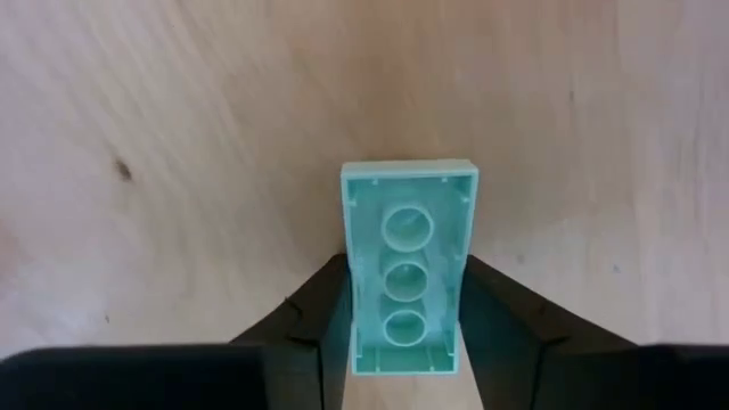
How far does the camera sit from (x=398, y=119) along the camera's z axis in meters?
0.09

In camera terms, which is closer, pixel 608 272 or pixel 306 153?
pixel 306 153

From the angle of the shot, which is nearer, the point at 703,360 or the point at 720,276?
the point at 703,360

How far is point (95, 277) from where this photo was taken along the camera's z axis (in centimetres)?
10.9

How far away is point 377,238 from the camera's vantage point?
0.307ft

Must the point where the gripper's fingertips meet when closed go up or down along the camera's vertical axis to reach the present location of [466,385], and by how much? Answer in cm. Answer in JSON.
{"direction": "down", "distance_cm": 4.9}

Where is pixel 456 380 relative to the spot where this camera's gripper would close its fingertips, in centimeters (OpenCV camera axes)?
(2.3, 4.6, 2.6)

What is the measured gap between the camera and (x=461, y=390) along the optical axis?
0.454 ft

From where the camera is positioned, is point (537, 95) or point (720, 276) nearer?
point (537, 95)

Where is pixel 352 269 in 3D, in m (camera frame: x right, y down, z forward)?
(-0.003, 0.016, 0.094)

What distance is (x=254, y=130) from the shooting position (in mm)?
93

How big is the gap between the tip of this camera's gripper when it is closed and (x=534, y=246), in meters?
0.04

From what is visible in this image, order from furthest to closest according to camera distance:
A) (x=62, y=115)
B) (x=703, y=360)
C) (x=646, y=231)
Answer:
(x=646, y=231) > (x=62, y=115) > (x=703, y=360)

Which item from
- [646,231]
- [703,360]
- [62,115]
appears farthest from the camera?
[646,231]

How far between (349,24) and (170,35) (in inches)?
1.61

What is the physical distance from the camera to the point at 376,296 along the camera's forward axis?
0.329 feet

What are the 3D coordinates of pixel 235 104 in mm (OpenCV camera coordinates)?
(-32, -25, 90)

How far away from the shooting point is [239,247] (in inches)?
4.23

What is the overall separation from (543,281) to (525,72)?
6.7 cm

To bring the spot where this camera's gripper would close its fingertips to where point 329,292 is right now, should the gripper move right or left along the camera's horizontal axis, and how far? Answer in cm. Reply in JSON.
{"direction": "left", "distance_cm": 1.8}

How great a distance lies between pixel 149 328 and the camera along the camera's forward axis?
0.12 m

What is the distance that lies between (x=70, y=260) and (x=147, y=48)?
6.8 cm

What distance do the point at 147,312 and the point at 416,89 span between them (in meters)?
0.11

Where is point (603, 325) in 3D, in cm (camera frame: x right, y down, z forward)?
(8.3, 4.1, 12.7)

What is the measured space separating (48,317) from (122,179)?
0.192 feet

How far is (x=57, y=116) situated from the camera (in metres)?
0.09

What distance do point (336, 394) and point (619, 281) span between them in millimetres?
100
